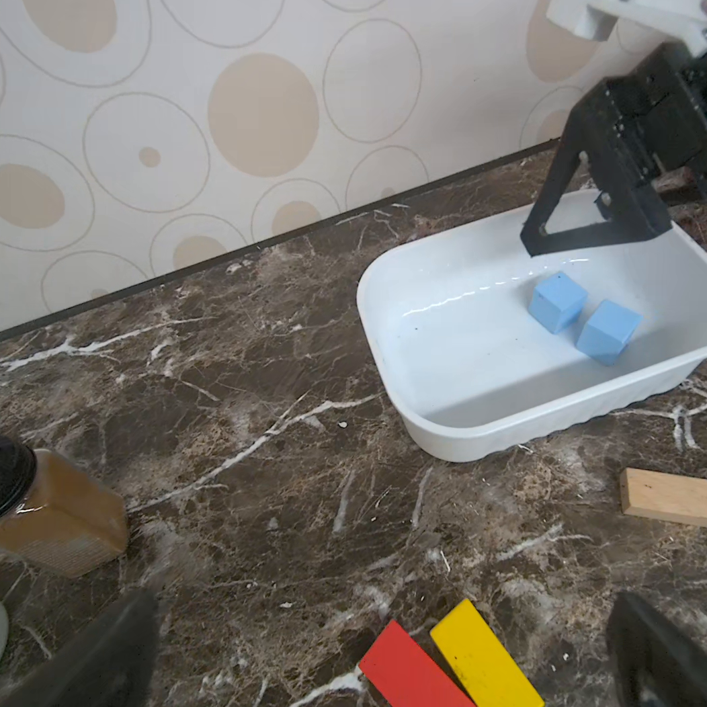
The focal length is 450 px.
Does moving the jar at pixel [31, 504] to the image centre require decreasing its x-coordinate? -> No.
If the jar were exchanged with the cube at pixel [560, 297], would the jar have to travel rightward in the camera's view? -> Yes.
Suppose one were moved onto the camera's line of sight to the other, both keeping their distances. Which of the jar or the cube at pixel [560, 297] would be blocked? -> The cube.
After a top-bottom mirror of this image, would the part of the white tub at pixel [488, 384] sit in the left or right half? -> Right.
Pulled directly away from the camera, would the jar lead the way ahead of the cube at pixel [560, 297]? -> No.
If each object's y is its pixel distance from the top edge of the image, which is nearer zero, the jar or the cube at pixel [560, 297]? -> The cube.
